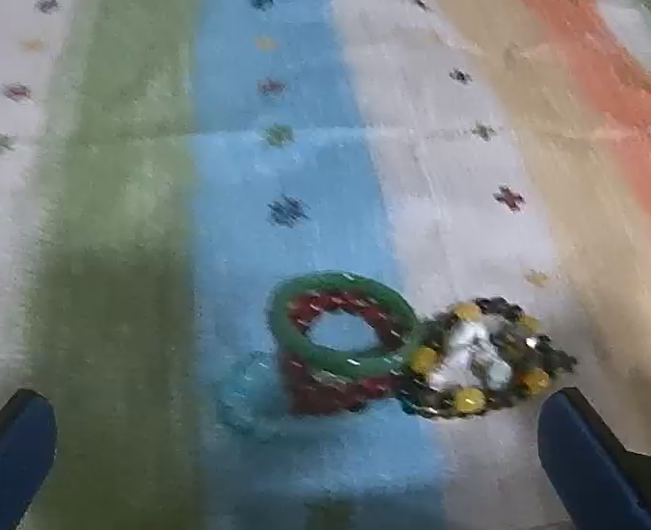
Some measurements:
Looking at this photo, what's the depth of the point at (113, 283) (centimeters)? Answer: around 30.3 centimeters
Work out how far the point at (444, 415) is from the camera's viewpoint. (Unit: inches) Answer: around 11.3 inches
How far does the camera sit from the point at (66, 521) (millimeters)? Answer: around 227 millimeters
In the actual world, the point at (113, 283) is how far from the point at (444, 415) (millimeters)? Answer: around 186 millimeters
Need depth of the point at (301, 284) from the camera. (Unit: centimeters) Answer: around 32.1 centimeters
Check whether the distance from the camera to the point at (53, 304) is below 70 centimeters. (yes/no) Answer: yes
